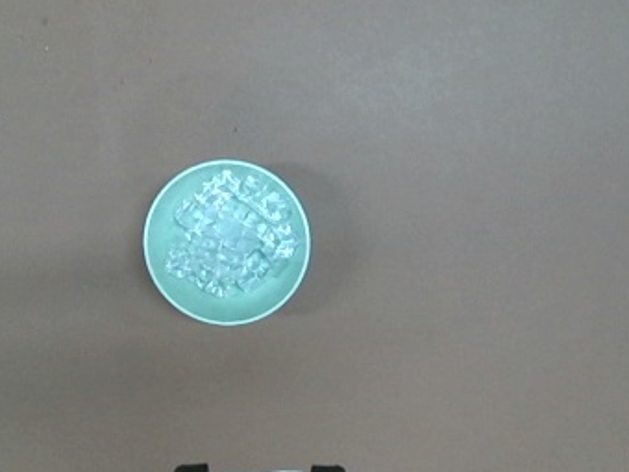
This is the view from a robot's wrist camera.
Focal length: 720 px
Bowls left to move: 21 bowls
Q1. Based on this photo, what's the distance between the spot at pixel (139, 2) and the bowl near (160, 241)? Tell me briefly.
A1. Around 0.202 m, point to point.

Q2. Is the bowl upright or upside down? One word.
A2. Upright

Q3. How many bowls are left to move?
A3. There are 21 bowls left to move.

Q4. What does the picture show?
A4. A round pale green bowl holding shiny, clear, crinkled material sits on a plain brownish surface, seen from above.

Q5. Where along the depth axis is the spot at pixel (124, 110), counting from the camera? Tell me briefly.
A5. The camera is 0.613 m from the spot at pixel (124, 110).

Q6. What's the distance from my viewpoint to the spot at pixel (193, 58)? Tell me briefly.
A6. 0.609 m, roughly.

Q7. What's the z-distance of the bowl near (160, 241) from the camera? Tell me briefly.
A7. Its depth is about 0.595 m.

